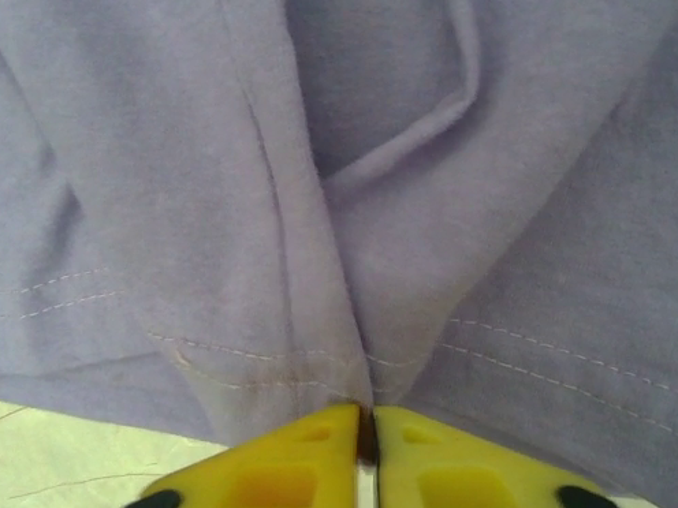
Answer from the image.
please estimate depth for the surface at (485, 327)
The depth is 11.0 cm.
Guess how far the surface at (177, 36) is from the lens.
Approximately 10.1 cm.
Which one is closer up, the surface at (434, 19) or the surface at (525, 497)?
The surface at (525, 497) is nearer the lens.
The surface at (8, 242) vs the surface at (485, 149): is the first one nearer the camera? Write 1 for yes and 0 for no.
0
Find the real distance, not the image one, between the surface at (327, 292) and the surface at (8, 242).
It's about 8.3 cm.
